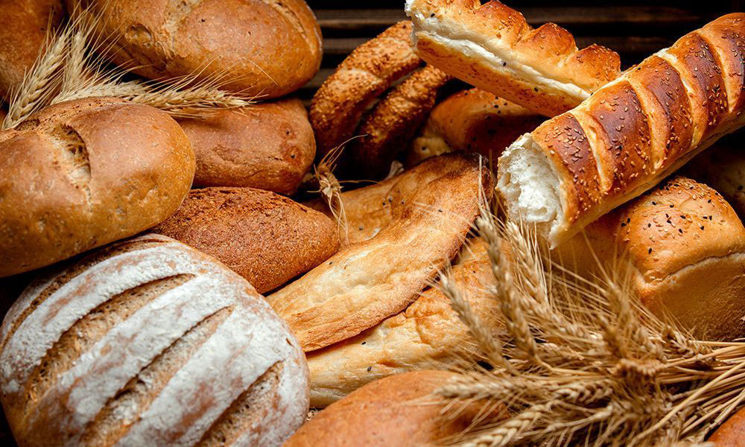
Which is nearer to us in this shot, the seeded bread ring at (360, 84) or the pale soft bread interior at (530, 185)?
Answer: Looks like the pale soft bread interior.
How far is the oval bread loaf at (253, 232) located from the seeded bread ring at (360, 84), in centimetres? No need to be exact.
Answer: Just about 19 cm.
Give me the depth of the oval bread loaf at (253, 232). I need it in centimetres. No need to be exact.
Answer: Approximately 86 cm.
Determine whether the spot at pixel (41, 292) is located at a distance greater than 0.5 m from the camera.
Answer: yes
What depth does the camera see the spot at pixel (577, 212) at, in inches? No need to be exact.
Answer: About 30 in from the camera.
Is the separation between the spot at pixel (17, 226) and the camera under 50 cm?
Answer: no
